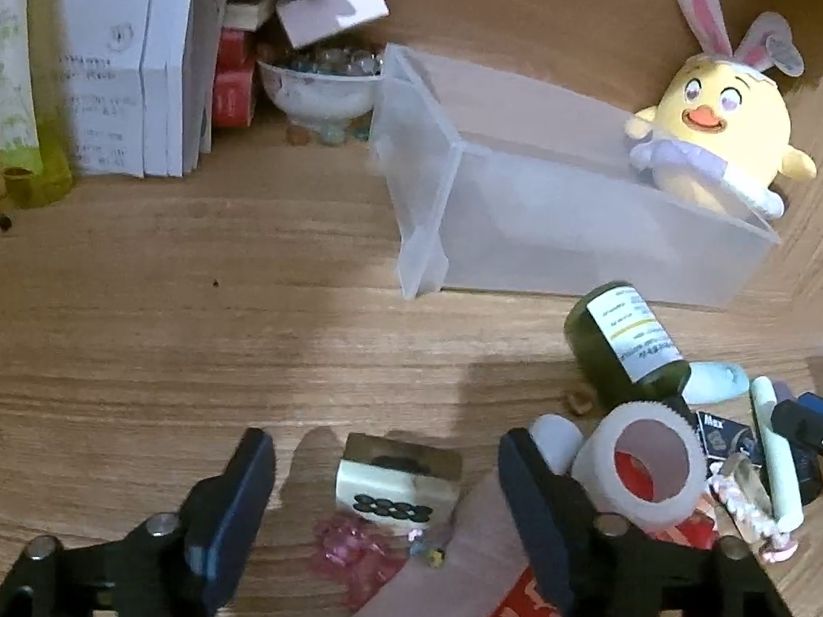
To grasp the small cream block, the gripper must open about 3 cm.
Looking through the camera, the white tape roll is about 13 cm away.
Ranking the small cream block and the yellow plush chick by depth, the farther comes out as the yellow plush chick.
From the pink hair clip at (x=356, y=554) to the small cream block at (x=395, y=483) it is 3 cm.
